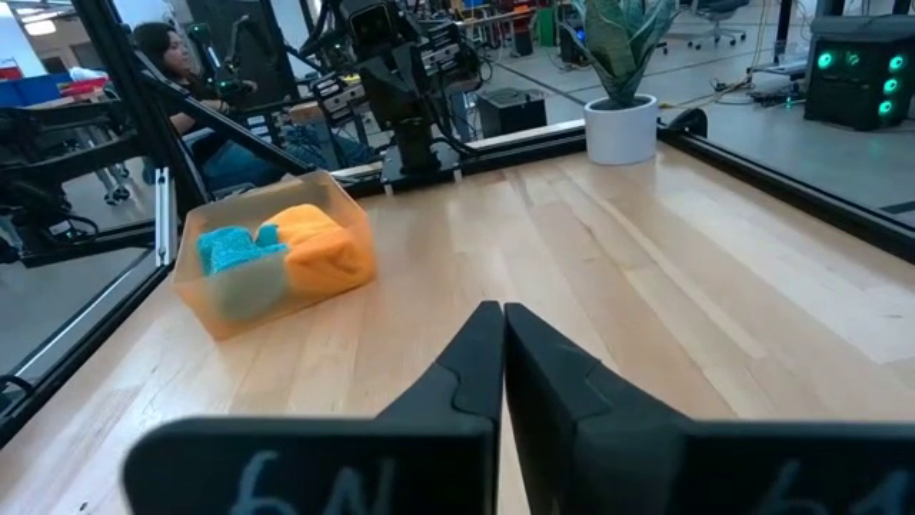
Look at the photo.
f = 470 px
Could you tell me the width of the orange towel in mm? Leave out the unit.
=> 67
